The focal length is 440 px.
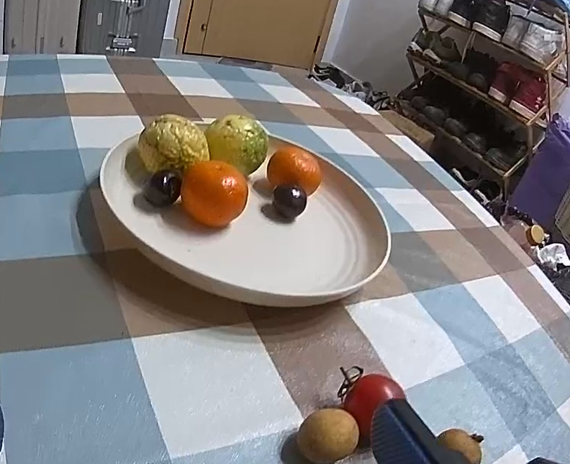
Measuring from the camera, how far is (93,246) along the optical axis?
0.792 ft

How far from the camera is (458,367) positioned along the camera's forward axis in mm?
262

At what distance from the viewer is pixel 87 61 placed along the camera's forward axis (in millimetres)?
504

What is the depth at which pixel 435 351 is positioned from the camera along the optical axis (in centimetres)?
26.7

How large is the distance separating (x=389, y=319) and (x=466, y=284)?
0.109 meters

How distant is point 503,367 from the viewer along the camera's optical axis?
278 mm

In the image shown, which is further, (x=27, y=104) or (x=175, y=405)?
(x=27, y=104)

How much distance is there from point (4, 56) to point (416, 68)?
1.889m

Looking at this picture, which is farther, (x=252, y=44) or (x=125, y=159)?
(x=252, y=44)

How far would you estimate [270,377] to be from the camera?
0.210 metres

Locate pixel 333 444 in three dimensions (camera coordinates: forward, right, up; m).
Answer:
(0.168, 0.023, -0.086)

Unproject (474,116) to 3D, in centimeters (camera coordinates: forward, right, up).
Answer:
(171.3, 81.8, 48.8)

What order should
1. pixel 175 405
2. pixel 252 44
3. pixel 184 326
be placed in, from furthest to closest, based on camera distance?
pixel 252 44
pixel 184 326
pixel 175 405

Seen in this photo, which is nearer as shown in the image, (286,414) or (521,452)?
(286,414)

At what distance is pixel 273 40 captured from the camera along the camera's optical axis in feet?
8.252

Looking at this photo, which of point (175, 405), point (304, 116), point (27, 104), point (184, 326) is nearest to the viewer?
point (175, 405)

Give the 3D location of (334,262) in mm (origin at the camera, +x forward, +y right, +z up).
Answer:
(299, 34, -20)

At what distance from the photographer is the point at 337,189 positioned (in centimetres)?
35.9

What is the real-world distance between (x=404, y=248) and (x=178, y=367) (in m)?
0.220

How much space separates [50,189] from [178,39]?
2.258 m

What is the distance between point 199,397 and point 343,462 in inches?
2.92

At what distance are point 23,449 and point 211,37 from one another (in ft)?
8.217

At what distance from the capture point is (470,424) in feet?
0.745
